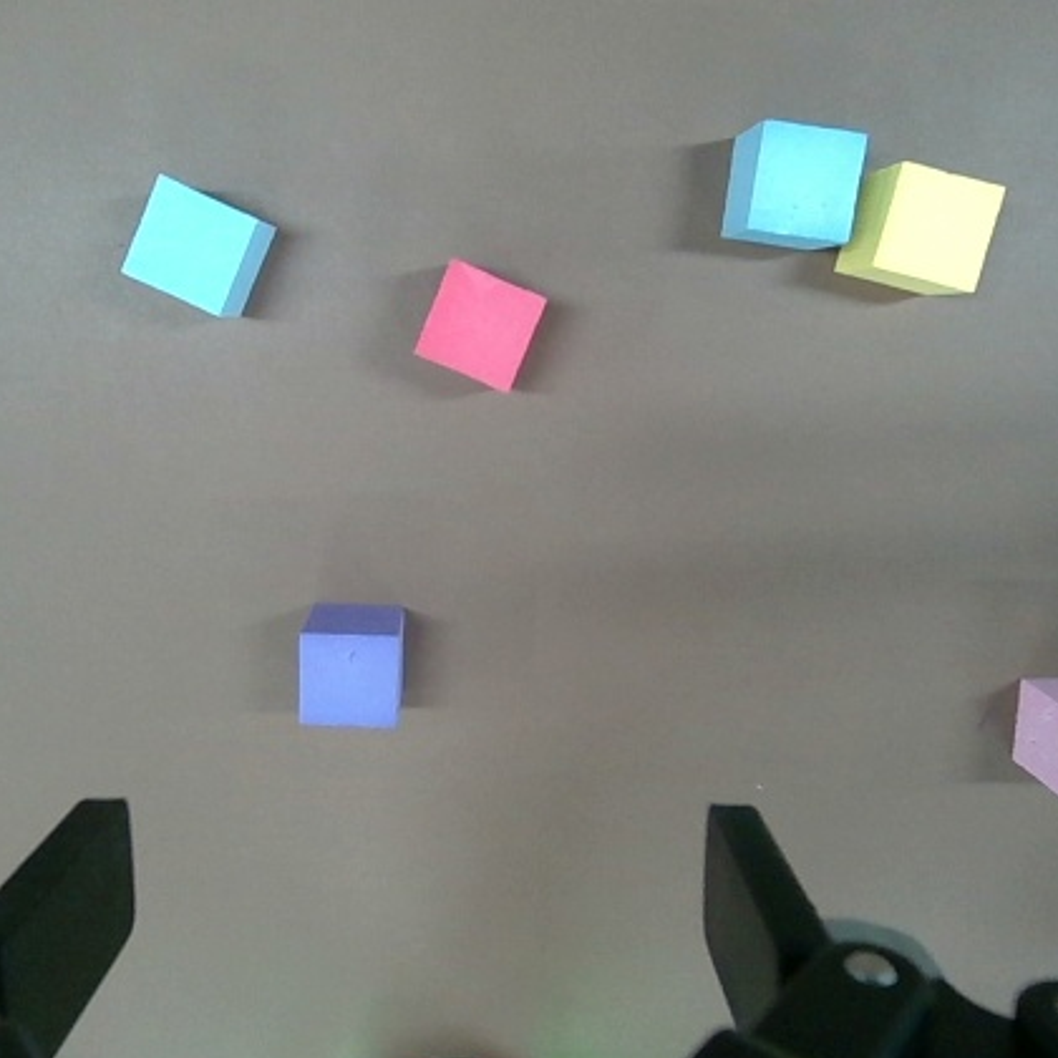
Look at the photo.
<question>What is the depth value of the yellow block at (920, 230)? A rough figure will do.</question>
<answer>55 centimetres.</answer>
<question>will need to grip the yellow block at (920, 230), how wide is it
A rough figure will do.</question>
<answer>7 centimetres.</answer>
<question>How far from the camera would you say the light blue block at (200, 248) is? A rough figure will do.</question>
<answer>55 centimetres.</answer>
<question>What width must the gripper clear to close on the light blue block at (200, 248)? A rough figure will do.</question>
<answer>7 centimetres.</answer>
